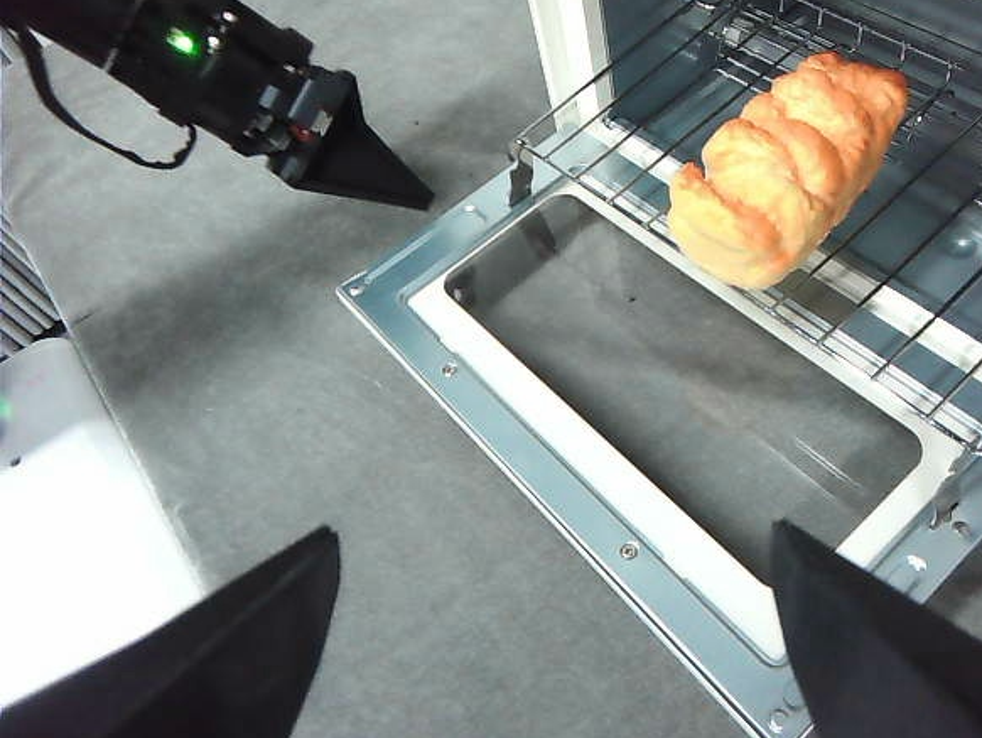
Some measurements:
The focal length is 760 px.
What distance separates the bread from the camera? 0.280 metres
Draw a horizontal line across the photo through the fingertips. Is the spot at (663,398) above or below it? above
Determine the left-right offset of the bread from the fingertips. 0.086 metres right
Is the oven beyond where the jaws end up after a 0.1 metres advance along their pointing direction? yes
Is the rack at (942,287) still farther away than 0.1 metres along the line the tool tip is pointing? yes
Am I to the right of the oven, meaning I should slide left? no
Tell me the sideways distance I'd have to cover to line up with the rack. 0.180 metres right
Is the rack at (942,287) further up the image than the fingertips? yes
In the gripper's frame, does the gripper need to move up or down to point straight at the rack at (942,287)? down
